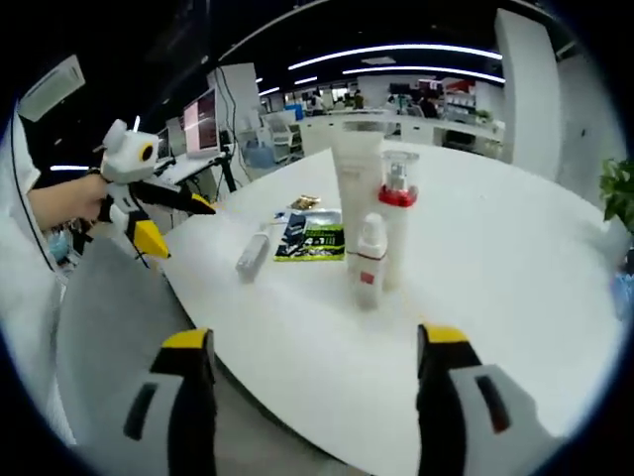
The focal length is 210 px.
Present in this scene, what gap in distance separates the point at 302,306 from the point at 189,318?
178 mm

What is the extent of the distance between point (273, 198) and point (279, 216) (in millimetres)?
114

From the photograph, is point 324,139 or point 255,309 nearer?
point 255,309

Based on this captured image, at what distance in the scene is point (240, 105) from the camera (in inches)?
142.40

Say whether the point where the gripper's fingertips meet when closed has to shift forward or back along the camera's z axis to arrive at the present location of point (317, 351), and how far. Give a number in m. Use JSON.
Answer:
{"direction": "forward", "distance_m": 0.072}

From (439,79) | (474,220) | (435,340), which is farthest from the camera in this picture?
(439,79)

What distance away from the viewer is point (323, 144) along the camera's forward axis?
2.71 meters

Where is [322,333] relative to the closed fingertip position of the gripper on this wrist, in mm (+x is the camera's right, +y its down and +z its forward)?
(-3, 55, 91)

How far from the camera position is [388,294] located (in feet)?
0.81

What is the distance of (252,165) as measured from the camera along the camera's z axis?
11.778 feet

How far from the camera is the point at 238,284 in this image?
30.3cm

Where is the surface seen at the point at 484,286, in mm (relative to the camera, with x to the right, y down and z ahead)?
(240, 70, 215)

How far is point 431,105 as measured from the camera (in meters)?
2.42

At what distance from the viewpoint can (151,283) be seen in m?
0.33

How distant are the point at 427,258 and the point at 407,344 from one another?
0.15m

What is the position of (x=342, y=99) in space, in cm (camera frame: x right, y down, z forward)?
(68.4, -347.4, 440.5)

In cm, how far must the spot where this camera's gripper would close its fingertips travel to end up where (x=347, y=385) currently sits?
9.8

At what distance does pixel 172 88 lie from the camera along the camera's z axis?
0.46 metres

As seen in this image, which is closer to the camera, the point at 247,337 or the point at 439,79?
the point at 247,337

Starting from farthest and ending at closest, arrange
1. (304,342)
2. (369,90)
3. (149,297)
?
(369,90), (149,297), (304,342)

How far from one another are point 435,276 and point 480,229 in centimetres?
18.0

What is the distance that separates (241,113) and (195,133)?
154.42 inches

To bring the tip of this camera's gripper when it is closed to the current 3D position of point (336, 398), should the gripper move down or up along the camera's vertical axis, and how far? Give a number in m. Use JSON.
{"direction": "down", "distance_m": 0.098}

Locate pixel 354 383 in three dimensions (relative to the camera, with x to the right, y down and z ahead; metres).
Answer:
(0.038, 0.143, 0.164)

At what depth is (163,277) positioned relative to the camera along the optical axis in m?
0.34

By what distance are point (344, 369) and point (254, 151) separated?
3.83 m

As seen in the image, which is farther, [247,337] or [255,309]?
[255,309]
